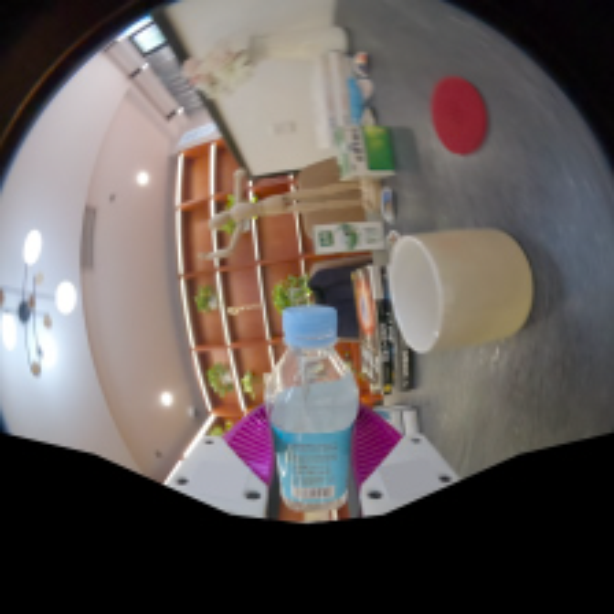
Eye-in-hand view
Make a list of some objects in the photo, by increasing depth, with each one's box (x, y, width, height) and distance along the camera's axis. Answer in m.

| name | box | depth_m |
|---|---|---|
| white cup | [389, 230, 146, 124] | 0.110 |
| green and white box | [334, 126, 61, 55] | 0.291 |
| green and white box | [312, 222, 74, 33] | 0.409 |
| green potted plant | [271, 274, 41, 38] | 2.283 |
| green potted plant | [195, 285, 24, 27] | 2.342 |
| green potted plant | [206, 362, 27, 35] | 2.379 |
| green potted plant | [241, 370, 19, 30] | 2.470 |
| wooden shelf | [175, 140, 170, 279] | 2.524 |

